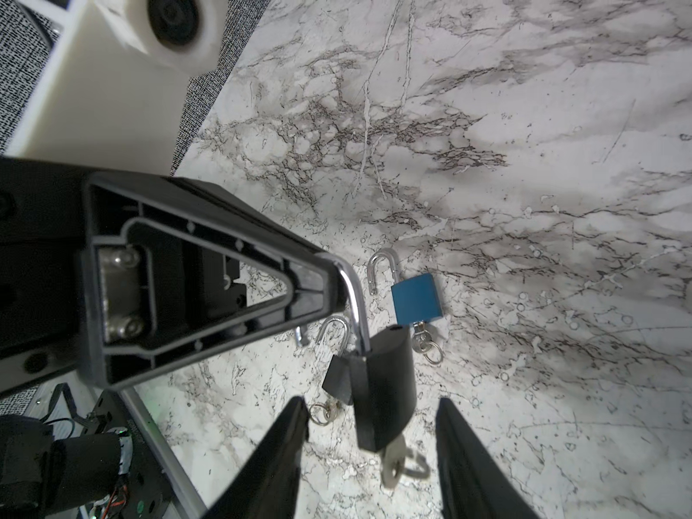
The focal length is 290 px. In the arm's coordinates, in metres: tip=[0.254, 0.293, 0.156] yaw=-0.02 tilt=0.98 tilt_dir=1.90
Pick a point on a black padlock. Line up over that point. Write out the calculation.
Black padlock: at (382, 379)
Where the gripper would land: (369, 414)
Offset right in the picture ≈ 0.010 m
Offset up in the picture ≈ 0.009 m
Picture right, in the arm's axes = (cos(yaw), sin(yaw)) = (cos(-0.02), sin(-0.02)) = (1.000, -0.020)
Picture up, in the arm's axes = (-sin(yaw), cos(yaw)) = (0.020, 1.000)
Move = offset right * picture right + offset up * picture up = 0.010 * (1.000, -0.020) + 0.009 * (0.020, 1.000) = (0.010, 0.009) m
Target = tip + move = (0.254, 0.293) + (0.010, 0.009) = (0.264, 0.302) m
Length of the move = sqrt(0.010^2 + 0.009^2) = 0.013 m
Already lined up (within 0.02 m)? 0.013 < 0.02, so yes
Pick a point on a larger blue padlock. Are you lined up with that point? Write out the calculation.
Larger blue padlock: at (417, 307)
Where the gripper would land: (369, 414)
Offset right in the picture ≈ -0.021 m (measured parallel to the ground, though from here the point appears right of the landing spot)
Offset up in the picture ≈ 0.064 m
Picture right, in the arm's axes = (cos(yaw), sin(yaw)) = (cos(-0.02), sin(-0.02)) = (1.000, -0.020)
Picture up, in the arm's axes = (-sin(yaw), cos(yaw)) = (0.020, 1.000)
Move = offset right * picture right + offset up * picture up = -0.021 * (1.000, -0.020) + 0.064 * (0.020, 1.000) = (-0.020, 0.064) m
Target = tip + move = (0.254, 0.293) + (-0.020, 0.064) = (0.234, 0.357) m
Length of the move = sqrt((-0.020)^2 + 0.064^2) = 0.067 m
Lined up (within 0.02 m)? 0.067 >= 0.02, so no
